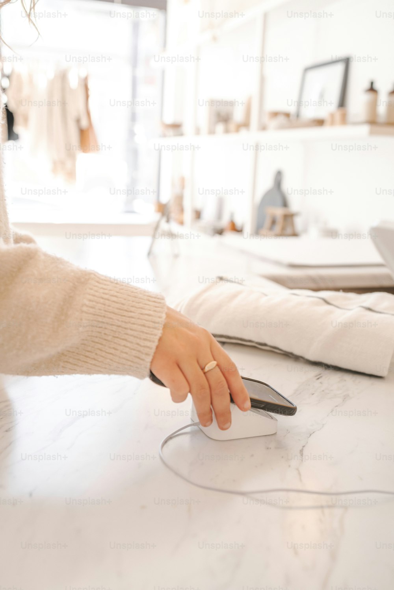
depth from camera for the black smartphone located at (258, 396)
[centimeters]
About 77.6 centimeters

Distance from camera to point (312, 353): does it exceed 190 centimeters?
Nope

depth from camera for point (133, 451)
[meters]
About 0.742 meters

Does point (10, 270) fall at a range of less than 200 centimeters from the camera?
Yep

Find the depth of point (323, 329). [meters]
About 0.944 meters

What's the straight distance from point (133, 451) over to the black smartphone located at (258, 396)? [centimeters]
About 12.8 centimeters

